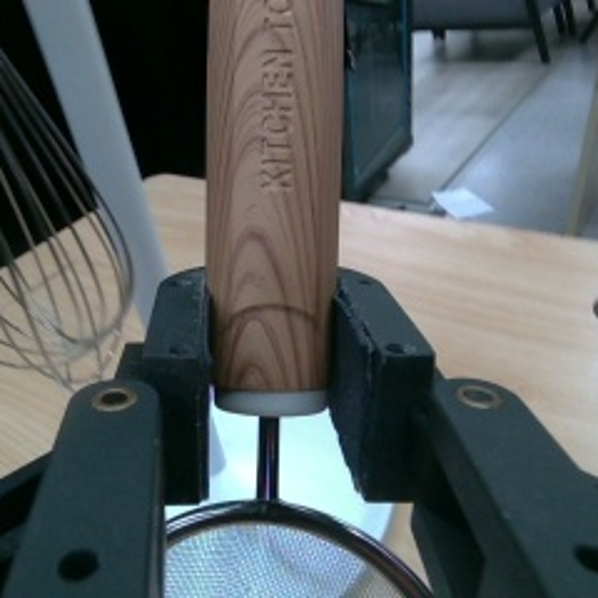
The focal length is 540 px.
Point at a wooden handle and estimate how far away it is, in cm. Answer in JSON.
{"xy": [275, 51], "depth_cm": 8.7}
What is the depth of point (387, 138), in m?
1.94
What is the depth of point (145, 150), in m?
1.37
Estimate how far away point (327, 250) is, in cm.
9.3
